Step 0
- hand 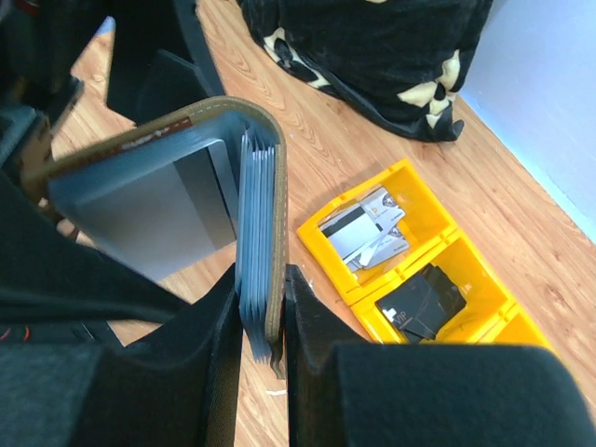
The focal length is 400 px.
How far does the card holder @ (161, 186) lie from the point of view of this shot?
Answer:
13.6 cm
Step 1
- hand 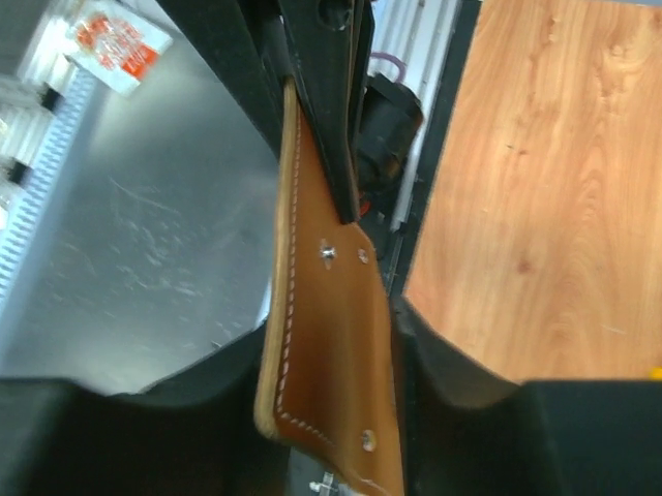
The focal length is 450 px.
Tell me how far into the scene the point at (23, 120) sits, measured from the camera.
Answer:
64.9 cm
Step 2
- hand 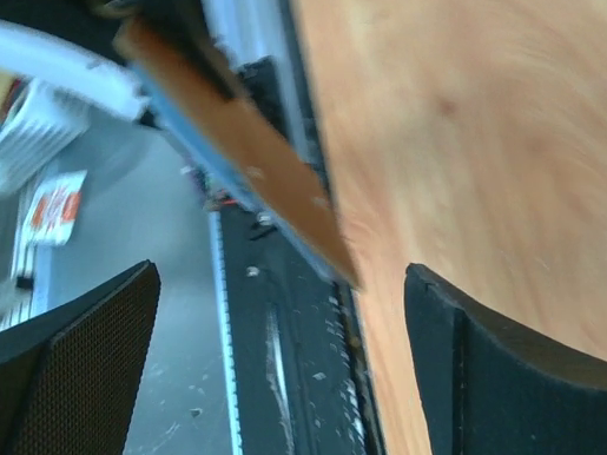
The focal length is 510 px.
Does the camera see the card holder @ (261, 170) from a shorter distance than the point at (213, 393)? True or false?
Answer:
True
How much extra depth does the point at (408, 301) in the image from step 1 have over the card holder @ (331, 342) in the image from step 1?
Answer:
36.1 cm
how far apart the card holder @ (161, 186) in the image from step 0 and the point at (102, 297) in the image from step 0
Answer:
4.2 cm
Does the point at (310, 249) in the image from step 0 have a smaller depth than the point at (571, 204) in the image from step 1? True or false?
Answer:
False
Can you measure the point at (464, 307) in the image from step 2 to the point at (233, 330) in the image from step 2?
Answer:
38.3 cm
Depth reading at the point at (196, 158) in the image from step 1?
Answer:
57.3 cm
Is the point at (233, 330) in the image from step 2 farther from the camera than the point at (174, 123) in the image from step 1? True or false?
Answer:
False
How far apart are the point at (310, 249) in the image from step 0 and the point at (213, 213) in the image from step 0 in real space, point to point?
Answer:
36.9 cm
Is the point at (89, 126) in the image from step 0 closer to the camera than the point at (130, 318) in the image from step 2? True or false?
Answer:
False
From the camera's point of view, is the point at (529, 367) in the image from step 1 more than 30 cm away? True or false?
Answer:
True
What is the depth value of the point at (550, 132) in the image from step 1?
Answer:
48.0 cm
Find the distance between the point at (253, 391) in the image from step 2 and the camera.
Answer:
43.5 cm
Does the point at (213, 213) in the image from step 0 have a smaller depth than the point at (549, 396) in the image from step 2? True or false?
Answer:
False
